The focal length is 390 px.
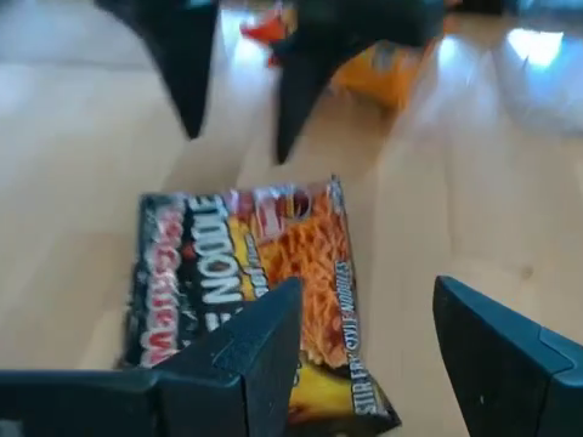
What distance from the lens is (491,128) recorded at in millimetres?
295

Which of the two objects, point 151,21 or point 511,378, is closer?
point 511,378

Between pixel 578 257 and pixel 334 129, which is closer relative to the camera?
pixel 578 257

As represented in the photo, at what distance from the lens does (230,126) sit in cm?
30.4

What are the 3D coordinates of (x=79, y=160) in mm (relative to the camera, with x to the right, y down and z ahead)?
(-147, -40, 289)

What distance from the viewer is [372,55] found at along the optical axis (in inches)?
10.10

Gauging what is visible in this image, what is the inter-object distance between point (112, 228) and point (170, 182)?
0.154 ft

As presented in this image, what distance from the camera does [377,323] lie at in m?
0.207

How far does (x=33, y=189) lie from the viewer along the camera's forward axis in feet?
0.900

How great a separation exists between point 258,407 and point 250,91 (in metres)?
0.296

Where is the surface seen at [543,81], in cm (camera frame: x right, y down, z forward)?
(22.2, -12.1, 32.5)

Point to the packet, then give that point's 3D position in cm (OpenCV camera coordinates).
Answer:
(242, 291), at (-2.2, 3.4, 18.6)

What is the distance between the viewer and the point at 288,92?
7.37 inches

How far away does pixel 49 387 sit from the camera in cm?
3.7

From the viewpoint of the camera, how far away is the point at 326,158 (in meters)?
0.282

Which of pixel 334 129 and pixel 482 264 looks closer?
pixel 482 264

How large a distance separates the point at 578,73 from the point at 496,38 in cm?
8.5

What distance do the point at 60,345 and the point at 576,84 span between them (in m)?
0.424
